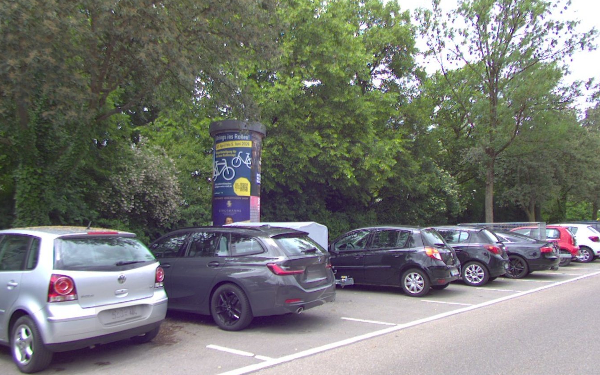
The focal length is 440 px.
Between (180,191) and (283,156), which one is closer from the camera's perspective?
(180,191)

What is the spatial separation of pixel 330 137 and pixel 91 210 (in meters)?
10.4

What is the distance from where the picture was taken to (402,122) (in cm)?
2851

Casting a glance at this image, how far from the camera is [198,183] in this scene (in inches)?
713

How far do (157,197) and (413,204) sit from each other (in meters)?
17.9

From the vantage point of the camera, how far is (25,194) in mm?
8260

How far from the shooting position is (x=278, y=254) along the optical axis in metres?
5.97

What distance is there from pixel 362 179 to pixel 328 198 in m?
2.25

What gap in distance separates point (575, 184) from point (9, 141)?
31.8 m

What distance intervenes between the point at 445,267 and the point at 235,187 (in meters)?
5.58

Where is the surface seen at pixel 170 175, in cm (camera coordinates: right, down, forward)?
(-456, -40, 1518)

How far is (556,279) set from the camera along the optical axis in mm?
12045

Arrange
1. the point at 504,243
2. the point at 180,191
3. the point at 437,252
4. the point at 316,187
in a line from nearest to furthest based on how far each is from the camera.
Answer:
the point at 437,252, the point at 504,243, the point at 180,191, the point at 316,187

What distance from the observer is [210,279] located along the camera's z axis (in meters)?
6.22

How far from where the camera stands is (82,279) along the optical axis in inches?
168

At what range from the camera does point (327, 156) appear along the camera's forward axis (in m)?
19.2

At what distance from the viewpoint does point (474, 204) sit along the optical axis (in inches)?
1339

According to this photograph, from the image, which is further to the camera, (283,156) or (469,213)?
(469,213)

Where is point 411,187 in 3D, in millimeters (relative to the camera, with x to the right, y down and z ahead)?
(6311, 7, 25874)

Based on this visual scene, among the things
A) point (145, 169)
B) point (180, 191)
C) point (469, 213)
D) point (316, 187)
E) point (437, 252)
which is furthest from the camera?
point (469, 213)

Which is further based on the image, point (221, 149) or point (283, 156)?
point (283, 156)

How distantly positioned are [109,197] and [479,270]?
38.3 ft

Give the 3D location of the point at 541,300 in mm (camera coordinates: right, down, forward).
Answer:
(4534, 2072, 8663)
